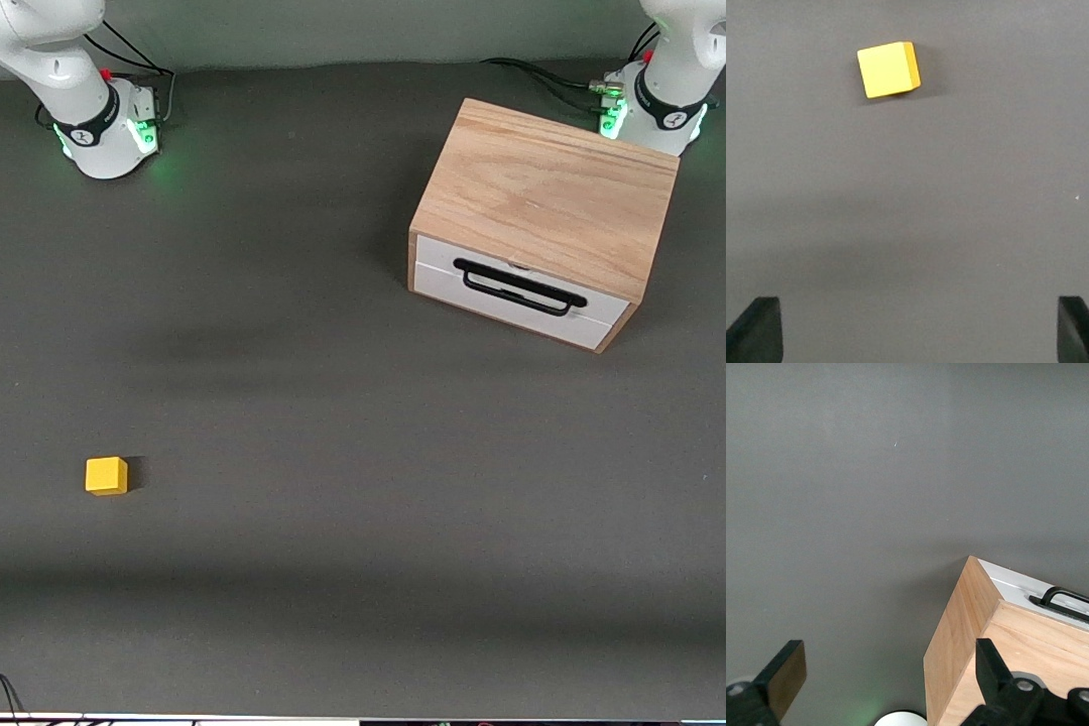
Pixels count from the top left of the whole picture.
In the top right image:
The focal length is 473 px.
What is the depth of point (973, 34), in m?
0.521
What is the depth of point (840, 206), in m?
0.563
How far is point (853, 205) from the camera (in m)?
0.562
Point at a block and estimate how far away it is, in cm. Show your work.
Pixel: (886, 71)
Endpoints: (883, 44), (895, 93)
Size in pixels = √((895 - 883)² + (93 - 44)²) = 50 px
Physical size ≈ 5.1 cm
Distance from the camera = focal length · physical size / size in pixels = 473 · 5.1 / 50 = 48.2 cm
